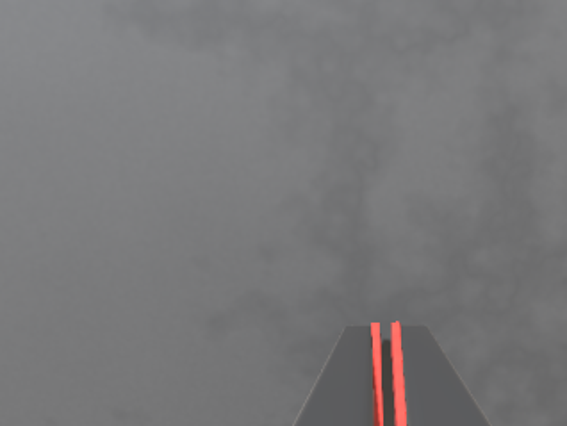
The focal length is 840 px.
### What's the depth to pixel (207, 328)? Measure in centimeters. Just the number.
10.1

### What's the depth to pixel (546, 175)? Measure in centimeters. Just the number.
9.7

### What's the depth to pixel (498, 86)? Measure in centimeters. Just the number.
9.4

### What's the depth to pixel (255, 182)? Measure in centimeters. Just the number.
9.7

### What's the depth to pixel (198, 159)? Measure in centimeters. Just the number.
9.6

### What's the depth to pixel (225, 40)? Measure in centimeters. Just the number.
9.3

